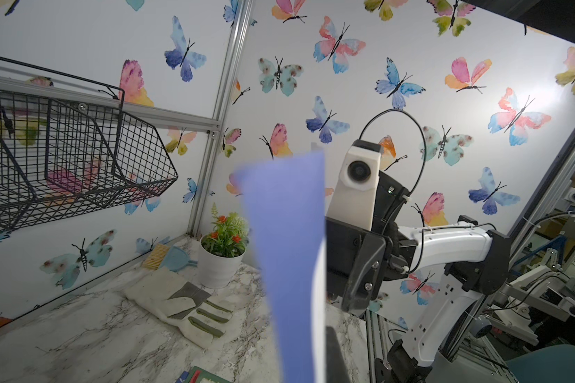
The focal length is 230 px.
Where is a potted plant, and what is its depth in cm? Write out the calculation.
Pixel: (224, 242)
Opposite edges: (200, 242), (242, 255)
Span in pixels = sqrt((242 - 200)^2 + (255 - 242)^2) = 44 px
Real span: about 12.6 cm
Distance from the camera = focal length * real span / span in pixels = 230 * 12.6 / 44 = 65.9 cm
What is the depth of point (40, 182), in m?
0.384
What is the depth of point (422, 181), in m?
0.756
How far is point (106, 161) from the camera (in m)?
0.472
